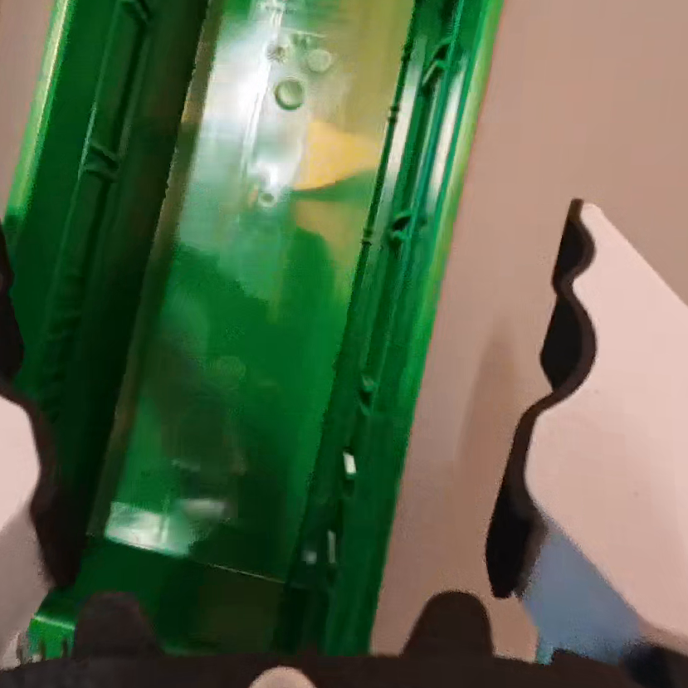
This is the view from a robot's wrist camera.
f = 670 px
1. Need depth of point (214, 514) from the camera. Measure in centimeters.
Estimated at 25.7 cm.
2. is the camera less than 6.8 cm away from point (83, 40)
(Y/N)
N
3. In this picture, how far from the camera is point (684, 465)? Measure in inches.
About 3.1 in from the camera.
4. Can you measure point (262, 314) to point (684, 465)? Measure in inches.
7.3 in or so.
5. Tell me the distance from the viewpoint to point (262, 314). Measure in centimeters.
Point (262, 314) sits about 24.9 cm away.
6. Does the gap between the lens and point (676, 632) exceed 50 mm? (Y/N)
Y
